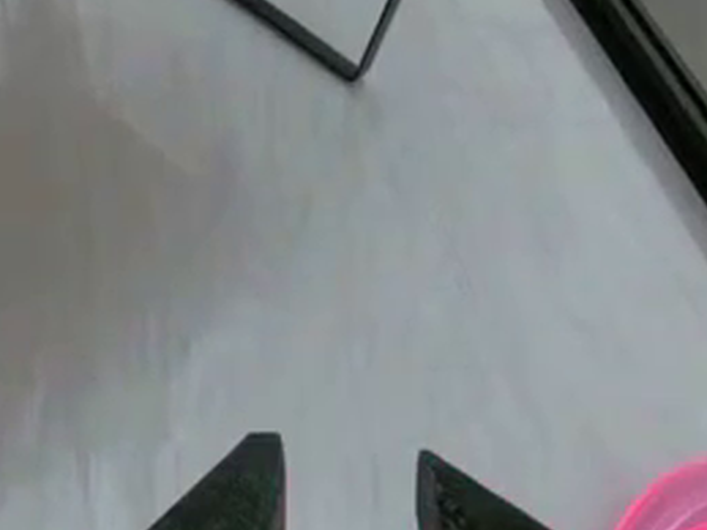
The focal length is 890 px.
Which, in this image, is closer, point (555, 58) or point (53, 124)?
point (53, 124)

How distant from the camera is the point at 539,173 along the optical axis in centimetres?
37.3

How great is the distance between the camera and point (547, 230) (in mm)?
354

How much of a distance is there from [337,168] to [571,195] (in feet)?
0.33

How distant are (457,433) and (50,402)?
0.13 meters

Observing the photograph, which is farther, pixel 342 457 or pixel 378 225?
pixel 378 225

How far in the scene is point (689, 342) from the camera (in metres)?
0.34

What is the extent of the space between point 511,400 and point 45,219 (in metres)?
0.17

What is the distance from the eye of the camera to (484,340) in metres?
0.31

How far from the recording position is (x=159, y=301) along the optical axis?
27.6cm

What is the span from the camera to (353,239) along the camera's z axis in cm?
31.9

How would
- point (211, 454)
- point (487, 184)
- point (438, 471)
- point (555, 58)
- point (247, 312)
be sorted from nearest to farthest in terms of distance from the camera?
point (438, 471) → point (211, 454) → point (247, 312) → point (487, 184) → point (555, 58)

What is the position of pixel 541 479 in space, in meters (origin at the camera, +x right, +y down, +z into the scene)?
(0.058, 0.068, 0.283)

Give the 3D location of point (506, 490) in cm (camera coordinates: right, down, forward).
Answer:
(4.6, 7.0, 27.6)

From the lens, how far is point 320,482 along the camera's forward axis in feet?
0.84

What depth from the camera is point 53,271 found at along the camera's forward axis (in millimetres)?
270

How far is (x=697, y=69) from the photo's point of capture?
2.00 metres

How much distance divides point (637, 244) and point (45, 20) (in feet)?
0.81

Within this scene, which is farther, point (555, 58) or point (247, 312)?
point (555, 58)

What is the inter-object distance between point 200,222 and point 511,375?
0.386ft

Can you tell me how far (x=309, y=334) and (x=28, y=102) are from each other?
13.2cm

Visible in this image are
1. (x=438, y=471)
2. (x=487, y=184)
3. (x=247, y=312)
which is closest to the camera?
(x=438, y=471)

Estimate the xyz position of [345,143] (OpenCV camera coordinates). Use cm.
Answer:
(-0.4, -4.7, 34.8)
